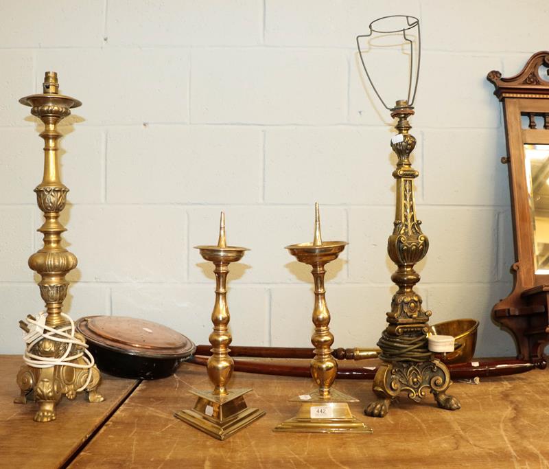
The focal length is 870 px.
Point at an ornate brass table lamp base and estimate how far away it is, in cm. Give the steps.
Pixel: (53, 266)
Edge pixels: (48, 71), (53, 417)
Size in the image = sqrt((53 - 48)^2 + (417 - 71)^2) = 346 px
Physical size: about 72.5 cm
Distance from the camera = focal length * physical size / size in the image = 870 * 72.5 / 346 = 182.3 cm
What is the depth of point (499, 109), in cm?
236.4
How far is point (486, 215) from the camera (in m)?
2.370
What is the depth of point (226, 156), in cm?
233.9
